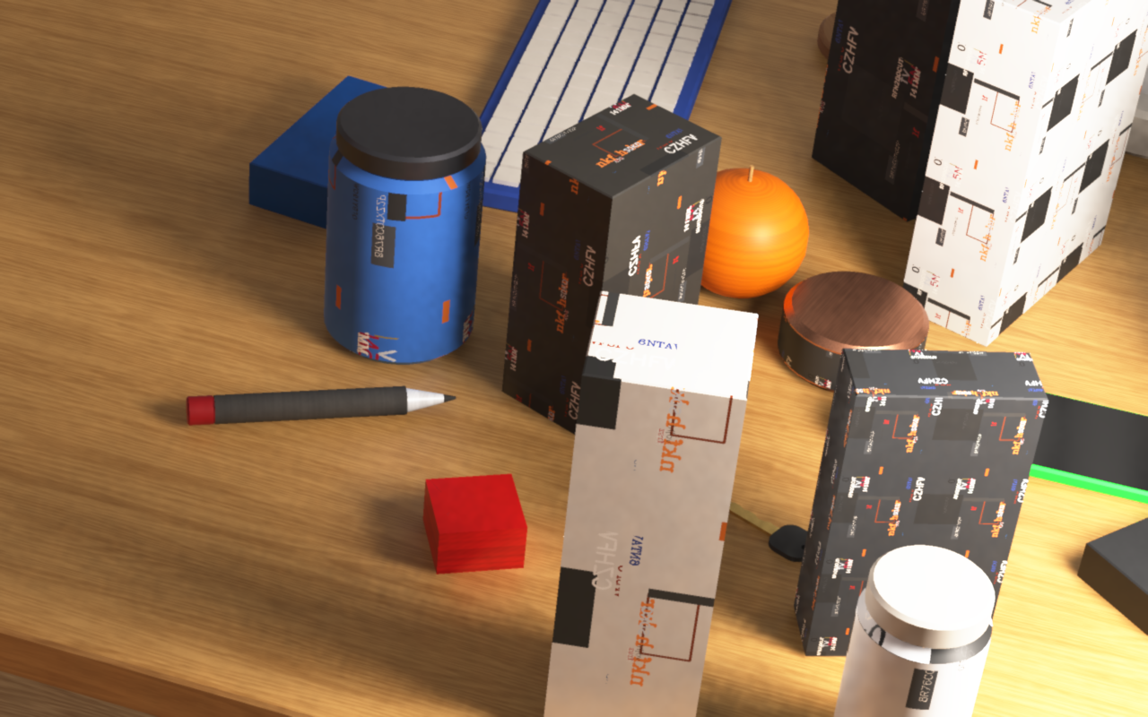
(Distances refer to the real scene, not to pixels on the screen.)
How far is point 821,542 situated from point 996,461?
0.095 meters

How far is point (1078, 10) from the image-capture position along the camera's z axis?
1325mm

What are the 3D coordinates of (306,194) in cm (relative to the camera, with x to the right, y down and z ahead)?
(-16.3, -10.0, 146.9)

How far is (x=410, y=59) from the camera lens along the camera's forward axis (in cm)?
165.8

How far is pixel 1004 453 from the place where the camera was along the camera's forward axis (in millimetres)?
1134

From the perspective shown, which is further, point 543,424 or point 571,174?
point 543,424

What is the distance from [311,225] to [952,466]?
501 millimetres

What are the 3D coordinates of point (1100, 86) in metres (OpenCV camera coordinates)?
(0.308, -0.159, 1.409)

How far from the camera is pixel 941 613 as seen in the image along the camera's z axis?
1.061 meters

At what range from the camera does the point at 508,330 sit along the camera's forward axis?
1332mm

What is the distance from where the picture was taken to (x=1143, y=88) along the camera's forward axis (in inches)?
64.39

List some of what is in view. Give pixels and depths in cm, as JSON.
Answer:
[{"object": "block", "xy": [474, 523], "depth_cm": 122.2}, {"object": "jar", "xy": [404, 224], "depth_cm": 130.8}]

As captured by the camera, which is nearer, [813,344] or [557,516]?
[557,516]

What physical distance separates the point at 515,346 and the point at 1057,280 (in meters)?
0.374

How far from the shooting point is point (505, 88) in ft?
5.280

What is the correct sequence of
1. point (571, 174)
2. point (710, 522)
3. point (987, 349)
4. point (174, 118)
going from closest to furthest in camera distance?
point (710, 522)
point (571, 174)
point (987, 349)
point (174, 118)

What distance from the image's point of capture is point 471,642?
3.905ft

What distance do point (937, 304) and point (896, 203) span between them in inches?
4.77
